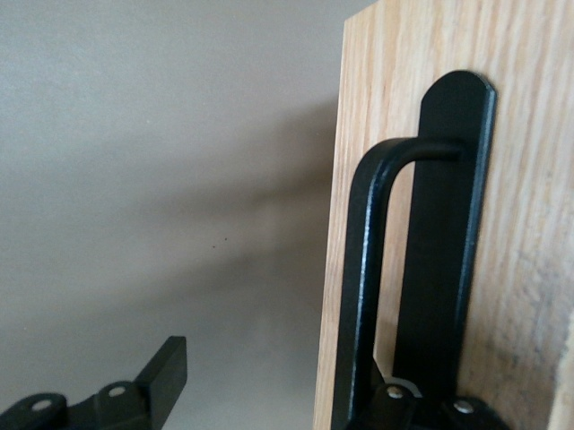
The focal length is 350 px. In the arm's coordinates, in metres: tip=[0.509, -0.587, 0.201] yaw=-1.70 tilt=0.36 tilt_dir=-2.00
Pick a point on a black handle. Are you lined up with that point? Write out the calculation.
Black handle: pixel (367, 287)
Where the gripper would land: (208, 225)
Offset right in the image ≈ 0.016 m
Offset up in the image ≈ 0.046 m (as if seen from straight overhead; perspective puts the point's pixel below the landing spot)
Image right, in the arm's axes = (cos(yaw), sin(yaw)) = (cos(-1.70), sin(-1.70)) = (-0.129, -0.992)
Image up, in the arm's axes = (-sin(yaw), cos(yaw)) = (0.992, -0.129)
Move = offset right · image right + offset up · image up = 0.016 · (-0.129, -0.992) + 0.046 · (0.992, -0.129) = (0.044, -0.022) m
New position = tip + move = (0.509, -0.587) + (0.044, -0.022) = (0.553, -0.609) m
Distance to move = √(0.044² + (-0.022)²) = 0.049 m
Lined up (within 0.02 m)? 0.049 ≥ 0.02, so no
